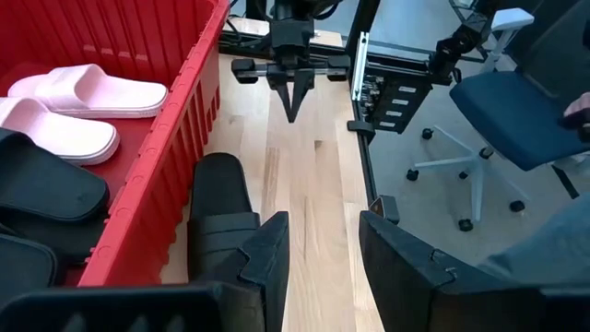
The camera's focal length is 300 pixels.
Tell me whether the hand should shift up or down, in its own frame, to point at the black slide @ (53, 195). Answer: Down
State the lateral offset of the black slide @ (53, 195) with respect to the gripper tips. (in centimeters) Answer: Left: 31.7 cm
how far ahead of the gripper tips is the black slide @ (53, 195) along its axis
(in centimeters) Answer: 23.9 cm
